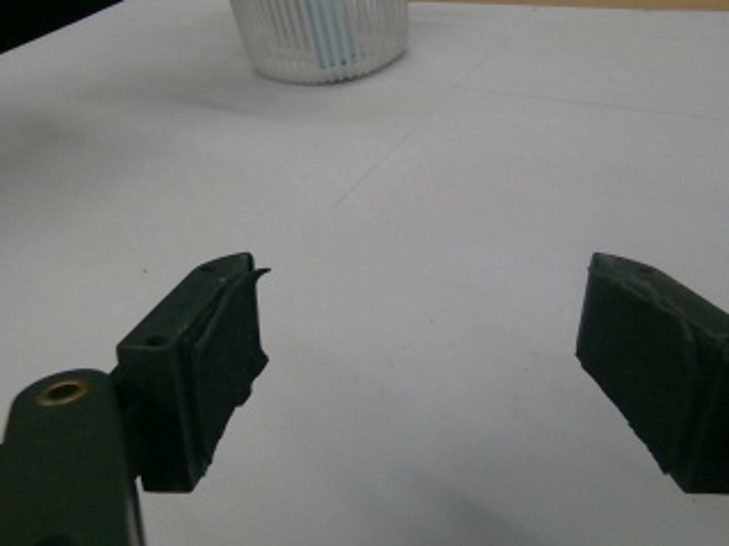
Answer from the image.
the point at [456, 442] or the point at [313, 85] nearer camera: the point at [456, 442]
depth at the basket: 12 inches
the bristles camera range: not in frame
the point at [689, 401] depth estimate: 3 inches
